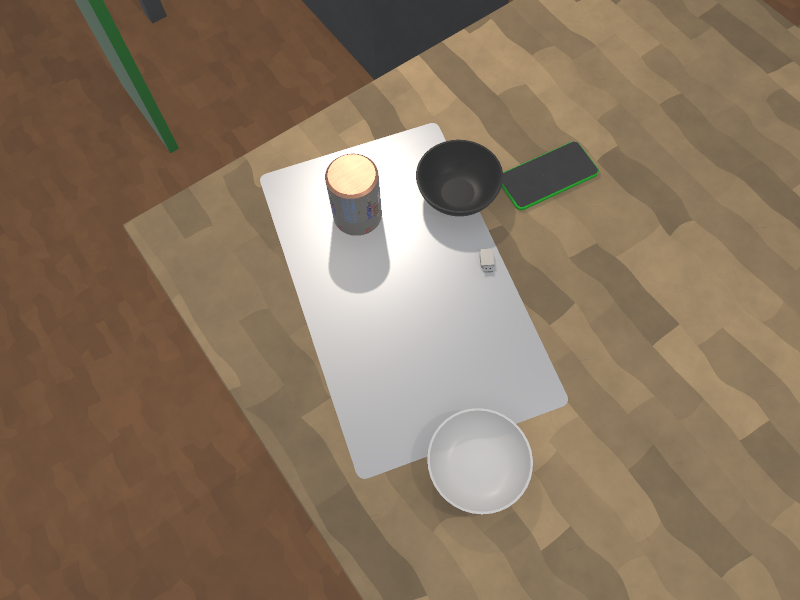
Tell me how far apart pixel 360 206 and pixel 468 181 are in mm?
200

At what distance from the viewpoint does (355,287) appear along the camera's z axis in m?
1.00

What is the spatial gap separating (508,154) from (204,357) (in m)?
1.16

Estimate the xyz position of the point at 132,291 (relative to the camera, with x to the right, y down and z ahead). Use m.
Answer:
(-0.773, -0.025, 2.003)

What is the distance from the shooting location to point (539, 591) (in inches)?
32.80

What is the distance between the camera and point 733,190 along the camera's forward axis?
1.06 meters

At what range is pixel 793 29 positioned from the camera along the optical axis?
1185 millimetres

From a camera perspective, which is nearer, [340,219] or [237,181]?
[340,219]

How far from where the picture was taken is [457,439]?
2.966 feet

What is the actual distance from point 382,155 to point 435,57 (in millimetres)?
218

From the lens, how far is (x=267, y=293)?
3.290 ft

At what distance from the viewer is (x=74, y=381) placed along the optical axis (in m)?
1.90

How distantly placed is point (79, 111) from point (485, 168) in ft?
5.74

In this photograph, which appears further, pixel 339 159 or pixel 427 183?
pixel 427 183

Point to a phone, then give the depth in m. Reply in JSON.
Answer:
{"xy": [548, 175], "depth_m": 1.065}

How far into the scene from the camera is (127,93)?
2.30 metres

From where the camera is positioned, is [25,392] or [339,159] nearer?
[339,159]

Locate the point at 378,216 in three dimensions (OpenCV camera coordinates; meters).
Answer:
(-0.032, -0.123, 1.022)
